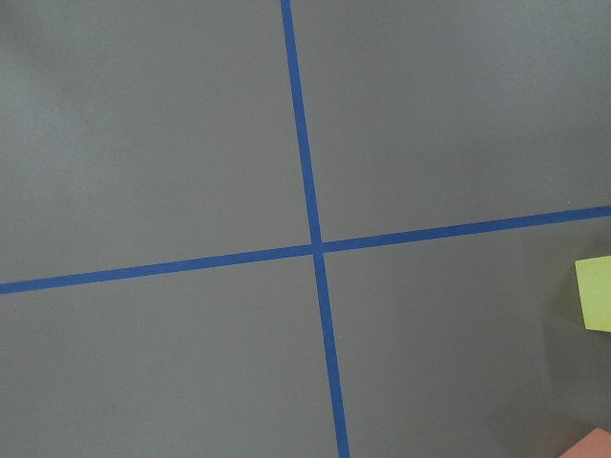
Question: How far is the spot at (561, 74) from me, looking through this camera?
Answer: ~0.431 meters

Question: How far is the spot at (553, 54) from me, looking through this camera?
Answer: ~0.433 meters

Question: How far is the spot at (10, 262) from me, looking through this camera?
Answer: ~0.435 meters

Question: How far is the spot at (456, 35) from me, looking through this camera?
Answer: ~0.441 meters

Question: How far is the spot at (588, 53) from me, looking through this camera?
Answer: ~0.432 meters

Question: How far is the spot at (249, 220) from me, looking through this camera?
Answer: ~0.428 meters

